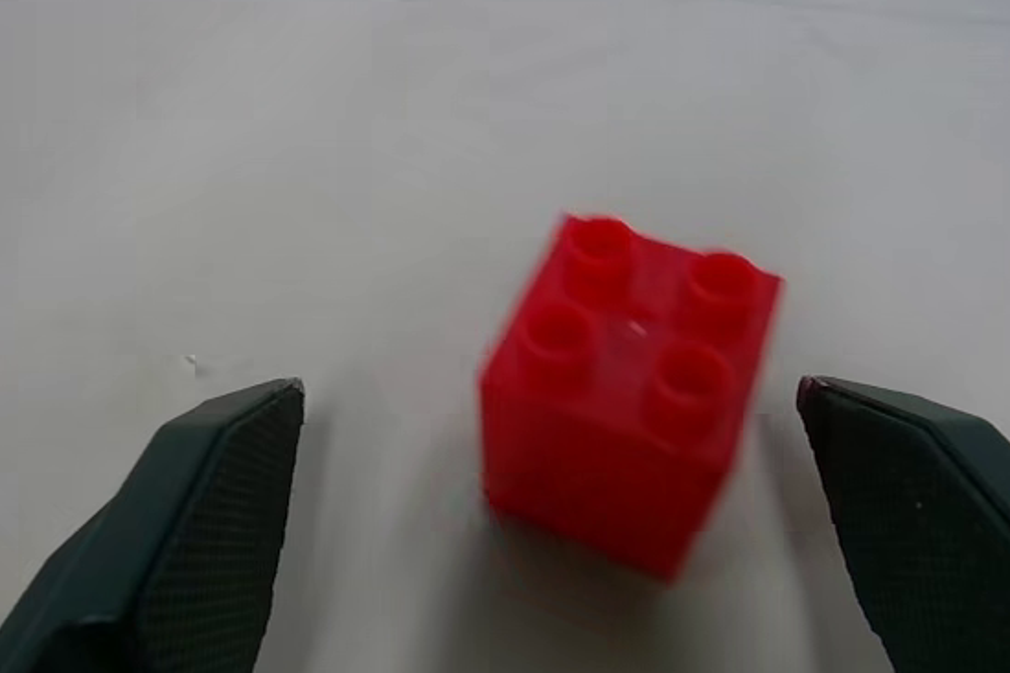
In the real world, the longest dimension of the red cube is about 43 mm.
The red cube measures 30 mm across.
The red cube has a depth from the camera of 84 mm.
